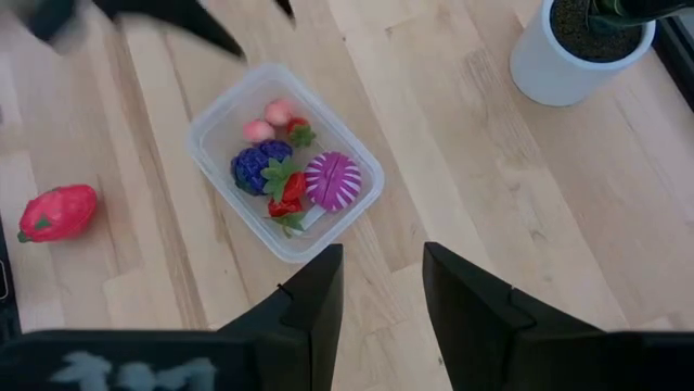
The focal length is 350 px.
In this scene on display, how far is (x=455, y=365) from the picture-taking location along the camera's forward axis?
81mm

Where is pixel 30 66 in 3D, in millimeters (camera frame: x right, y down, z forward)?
(-374, -153, 409)

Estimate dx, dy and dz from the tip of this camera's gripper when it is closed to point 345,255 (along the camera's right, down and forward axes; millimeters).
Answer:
(-14, 39, 240)

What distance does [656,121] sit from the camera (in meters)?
0.355

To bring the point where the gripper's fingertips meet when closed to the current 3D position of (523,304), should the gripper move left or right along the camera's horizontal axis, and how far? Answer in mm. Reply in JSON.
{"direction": "right", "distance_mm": 22}

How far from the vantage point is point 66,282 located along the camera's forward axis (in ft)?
1.180

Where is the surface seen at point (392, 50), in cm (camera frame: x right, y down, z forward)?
(4.8, -16.2, 38.6)

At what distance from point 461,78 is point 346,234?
20.7 cm

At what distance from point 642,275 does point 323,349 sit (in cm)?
38.6

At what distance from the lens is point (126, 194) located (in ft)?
1.224

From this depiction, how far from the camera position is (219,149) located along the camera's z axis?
0.376m

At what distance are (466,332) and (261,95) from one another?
0.330m

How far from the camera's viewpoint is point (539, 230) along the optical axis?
1.123ft

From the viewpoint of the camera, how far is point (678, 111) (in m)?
0.356

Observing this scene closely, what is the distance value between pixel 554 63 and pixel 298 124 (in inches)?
9.60

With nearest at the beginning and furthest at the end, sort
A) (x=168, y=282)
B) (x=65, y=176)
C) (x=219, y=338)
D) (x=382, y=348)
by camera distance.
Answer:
(x=219, y=338), (x=382, y=348), (x=168, y=282), (x=65, y=176)

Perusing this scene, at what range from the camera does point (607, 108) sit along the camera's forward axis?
36.1cm

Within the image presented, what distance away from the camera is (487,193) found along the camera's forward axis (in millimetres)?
352

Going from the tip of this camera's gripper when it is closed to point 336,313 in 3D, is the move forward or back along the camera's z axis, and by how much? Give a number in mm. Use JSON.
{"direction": "back", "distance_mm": 22}

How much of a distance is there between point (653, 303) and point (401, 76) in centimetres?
32.8

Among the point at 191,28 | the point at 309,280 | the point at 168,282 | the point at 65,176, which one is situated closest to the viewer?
the point at 309,280

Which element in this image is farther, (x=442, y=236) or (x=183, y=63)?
(x=183, y=63)

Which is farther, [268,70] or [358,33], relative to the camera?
[358,33]

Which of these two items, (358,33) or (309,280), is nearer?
(309,280)

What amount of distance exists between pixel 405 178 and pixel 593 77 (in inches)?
7.40

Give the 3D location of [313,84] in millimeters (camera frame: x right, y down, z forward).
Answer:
(-38, -124, 384)

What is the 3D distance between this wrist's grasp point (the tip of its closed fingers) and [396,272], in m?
0.243
